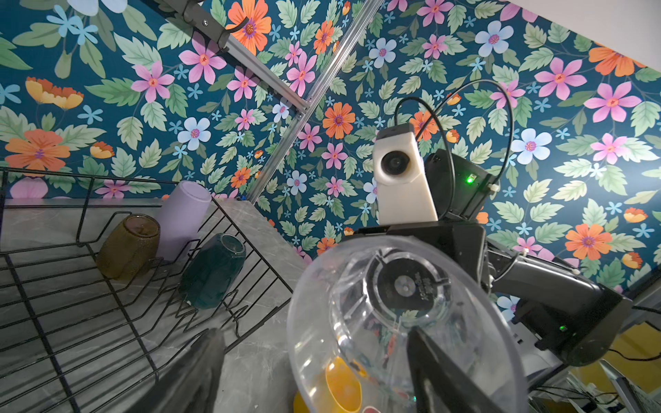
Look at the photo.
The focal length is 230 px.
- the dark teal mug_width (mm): 76
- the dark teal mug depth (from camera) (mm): 389
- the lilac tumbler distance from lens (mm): 412
